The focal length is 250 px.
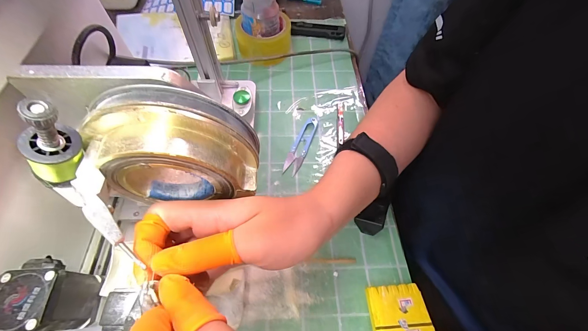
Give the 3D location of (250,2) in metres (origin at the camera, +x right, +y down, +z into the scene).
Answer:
(-0.067, -0.249, 0.389)

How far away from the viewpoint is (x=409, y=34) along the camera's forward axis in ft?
1.930

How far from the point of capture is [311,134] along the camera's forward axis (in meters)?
0.388

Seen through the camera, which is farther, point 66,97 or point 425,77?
point 425,77

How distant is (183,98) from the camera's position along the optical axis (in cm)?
15.9

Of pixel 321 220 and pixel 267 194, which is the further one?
pixel 267 194

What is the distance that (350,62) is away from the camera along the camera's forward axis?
0.477m

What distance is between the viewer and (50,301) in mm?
186

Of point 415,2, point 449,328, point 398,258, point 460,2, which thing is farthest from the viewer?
point 415,2

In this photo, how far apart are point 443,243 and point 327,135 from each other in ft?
0.680

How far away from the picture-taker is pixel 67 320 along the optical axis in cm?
20.1

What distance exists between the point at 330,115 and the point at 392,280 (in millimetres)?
248

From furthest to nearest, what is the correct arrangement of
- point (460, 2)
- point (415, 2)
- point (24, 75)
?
1. point (415, 2)
2. point (460, 2)
3. point (24, 75)

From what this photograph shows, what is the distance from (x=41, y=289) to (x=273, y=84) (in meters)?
0.374

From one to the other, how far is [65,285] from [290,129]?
11.86 inches

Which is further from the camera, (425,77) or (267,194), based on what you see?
(267,194)

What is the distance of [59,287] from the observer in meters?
0.193

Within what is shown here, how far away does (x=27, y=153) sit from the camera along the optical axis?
14.1 cm

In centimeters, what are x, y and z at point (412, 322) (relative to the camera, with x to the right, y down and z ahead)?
(12.3, 16.3, 26.4)

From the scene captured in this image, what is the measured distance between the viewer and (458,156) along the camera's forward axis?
0.866 ft

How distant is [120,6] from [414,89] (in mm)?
606

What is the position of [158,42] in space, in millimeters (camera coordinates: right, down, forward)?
(-245, -224, 463)

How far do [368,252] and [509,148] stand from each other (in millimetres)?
179
